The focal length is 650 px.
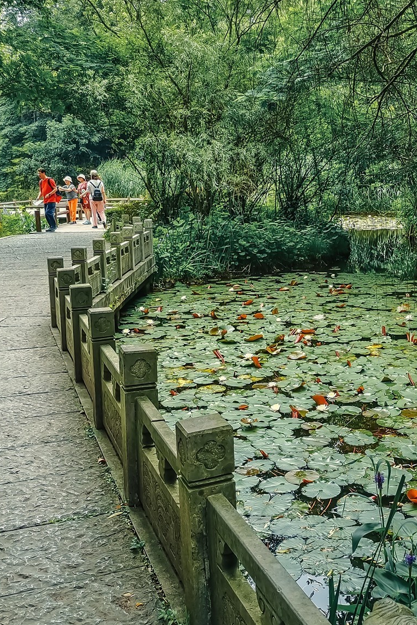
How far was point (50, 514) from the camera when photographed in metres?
3.19

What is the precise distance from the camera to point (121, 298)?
787 centimetres

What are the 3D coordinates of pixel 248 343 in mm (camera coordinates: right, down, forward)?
(416, 307, 6673)

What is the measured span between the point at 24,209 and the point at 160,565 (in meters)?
22.1

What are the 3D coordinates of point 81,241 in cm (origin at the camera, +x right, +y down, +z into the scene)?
(-295, -167, 1539)

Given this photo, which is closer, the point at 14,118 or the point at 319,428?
the point at 319,428

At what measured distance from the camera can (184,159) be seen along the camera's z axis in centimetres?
1071

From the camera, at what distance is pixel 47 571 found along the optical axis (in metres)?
2.75

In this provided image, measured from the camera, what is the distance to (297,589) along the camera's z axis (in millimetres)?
1615

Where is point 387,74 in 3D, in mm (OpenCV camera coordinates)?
(790, -1057, 2771)

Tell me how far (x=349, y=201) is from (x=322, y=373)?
13.3ft

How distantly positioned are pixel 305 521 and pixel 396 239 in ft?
35.3

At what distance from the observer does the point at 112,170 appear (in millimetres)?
26253

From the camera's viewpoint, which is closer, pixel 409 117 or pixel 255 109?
pixel 409 117

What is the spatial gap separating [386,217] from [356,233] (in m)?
2.89

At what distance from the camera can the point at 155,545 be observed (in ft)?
9.33

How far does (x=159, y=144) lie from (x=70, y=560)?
29.7 feet

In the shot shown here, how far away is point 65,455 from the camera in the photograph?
3.85 metres

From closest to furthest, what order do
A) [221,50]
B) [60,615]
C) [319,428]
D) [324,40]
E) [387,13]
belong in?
1. [60,615]
2. [387,13]
3. [324,40]
4. [319,428]
5. [221,50]

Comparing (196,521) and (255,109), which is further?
(255,109)

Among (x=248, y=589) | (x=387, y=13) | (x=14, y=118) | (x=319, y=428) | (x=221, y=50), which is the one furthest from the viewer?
(x=14, y=118)

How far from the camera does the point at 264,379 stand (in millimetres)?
5556

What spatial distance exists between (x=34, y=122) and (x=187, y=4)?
21.3 meters
